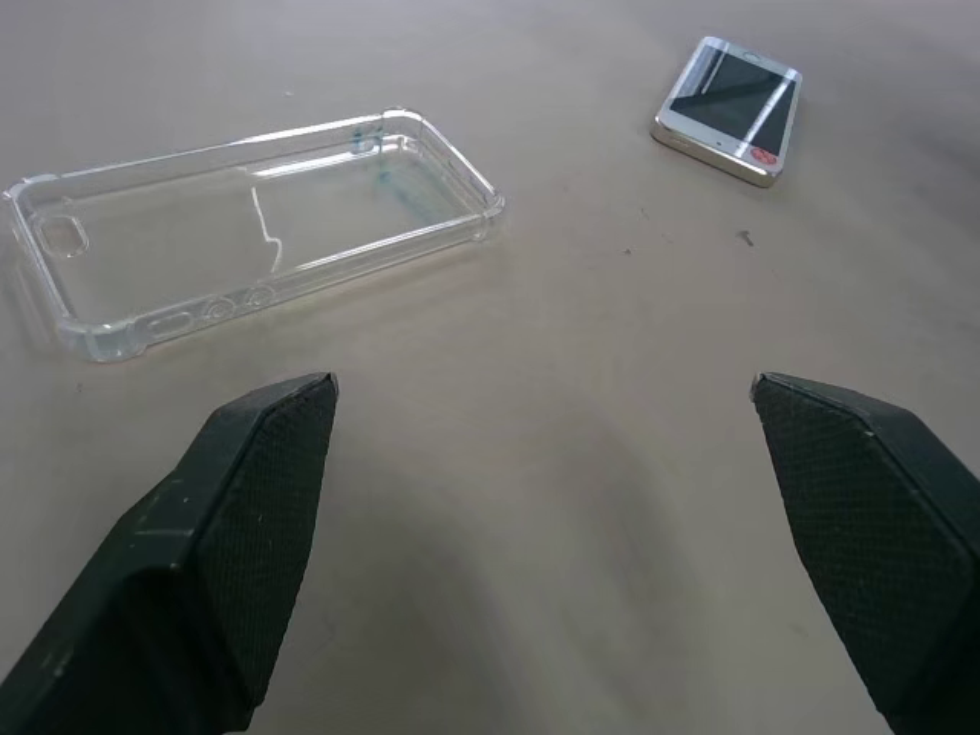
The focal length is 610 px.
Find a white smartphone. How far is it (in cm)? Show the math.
Location: (726, 114)
Edges: (675, 83), (789, 133)
Apparent size = sqrt((789 - 675)^2 + (133 - 83)^2) = 124 px
Physical size ≈ 5.1 cm
Depth = focal length * physical size / apparent size = 610 * 5.1 / 124 = 25.1 cm
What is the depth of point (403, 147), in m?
0.189
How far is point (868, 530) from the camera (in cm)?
7.0
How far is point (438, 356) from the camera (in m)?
0.144
